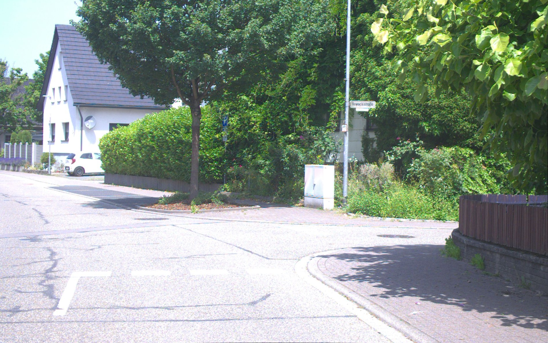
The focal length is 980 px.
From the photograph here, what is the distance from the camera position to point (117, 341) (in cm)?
817

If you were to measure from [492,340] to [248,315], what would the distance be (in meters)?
2.41

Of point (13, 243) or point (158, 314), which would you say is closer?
point (158, 314)

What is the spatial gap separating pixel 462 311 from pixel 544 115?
6.56 feet

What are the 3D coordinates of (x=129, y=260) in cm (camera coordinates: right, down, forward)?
(-205, 132, 1405)

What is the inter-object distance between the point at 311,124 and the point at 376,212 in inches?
305

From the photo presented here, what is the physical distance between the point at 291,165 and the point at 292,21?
268 inches

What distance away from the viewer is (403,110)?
25408 millimetres

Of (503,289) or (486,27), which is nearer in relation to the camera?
(486,27)

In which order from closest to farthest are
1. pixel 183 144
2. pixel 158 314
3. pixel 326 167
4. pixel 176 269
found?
pixel 158 314, pixel 176 269, pixel 326 167, pixel 183 144

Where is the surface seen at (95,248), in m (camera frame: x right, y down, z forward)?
(-2.86, 1.29, 15.83)

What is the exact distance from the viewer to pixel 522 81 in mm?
8570

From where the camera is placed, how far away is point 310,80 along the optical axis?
31553 mm

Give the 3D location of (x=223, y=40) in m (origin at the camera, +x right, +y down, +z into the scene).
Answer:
(-1.20, -3.14, 24.20)

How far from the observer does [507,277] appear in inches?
461

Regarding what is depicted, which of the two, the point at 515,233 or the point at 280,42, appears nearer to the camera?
the point at 515,233

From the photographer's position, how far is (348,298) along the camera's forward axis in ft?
34.4

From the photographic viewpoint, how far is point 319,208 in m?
26.0

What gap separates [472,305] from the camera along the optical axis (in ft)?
31.6

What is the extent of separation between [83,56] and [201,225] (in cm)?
4539

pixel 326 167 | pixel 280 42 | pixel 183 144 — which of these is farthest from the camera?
pixel 183 144

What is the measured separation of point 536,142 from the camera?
32.9ft

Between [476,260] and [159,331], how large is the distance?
587 cm
